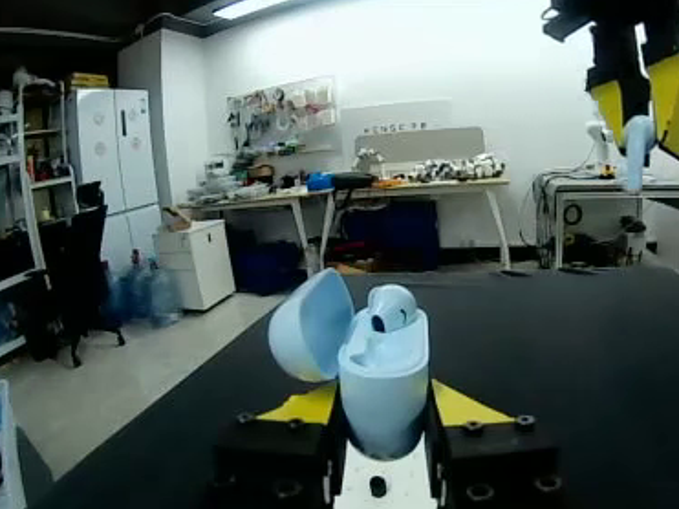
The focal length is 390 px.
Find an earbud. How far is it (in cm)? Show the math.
Position in the image: (390, 301)
Edge pixels: (368, 308), (416, 308)
Size in the image = 416 − 368 = 48 px
True size ≈ 1.5 cm
Depth = focal length × true size / size in the image = 390 × 1.5 / 48 = 12.2 cm
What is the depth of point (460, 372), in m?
0.377
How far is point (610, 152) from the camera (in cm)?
243.2
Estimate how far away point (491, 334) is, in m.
0.450
